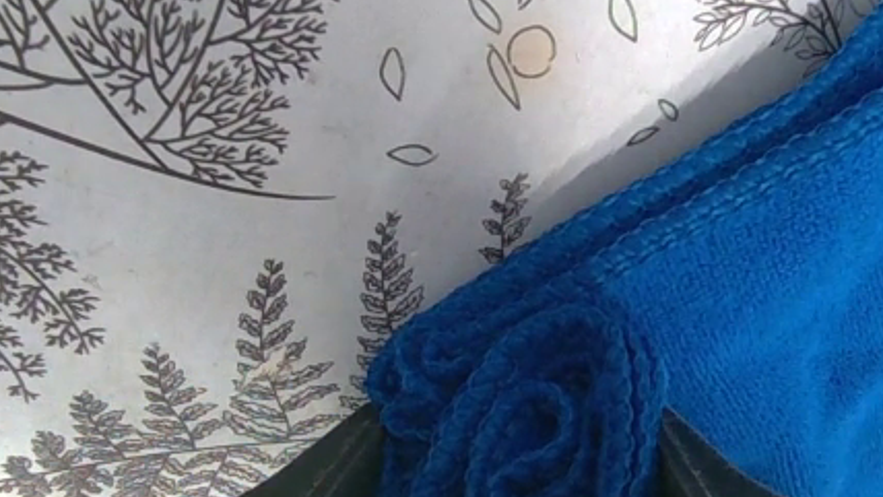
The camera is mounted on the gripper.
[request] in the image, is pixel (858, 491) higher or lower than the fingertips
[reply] lower
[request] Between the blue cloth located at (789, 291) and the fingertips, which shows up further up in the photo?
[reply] the blue cloth located at (789, 291)
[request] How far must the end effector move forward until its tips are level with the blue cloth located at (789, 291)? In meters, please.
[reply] about 0.017 m
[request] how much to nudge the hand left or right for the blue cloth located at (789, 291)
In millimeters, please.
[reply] right: 46 mm
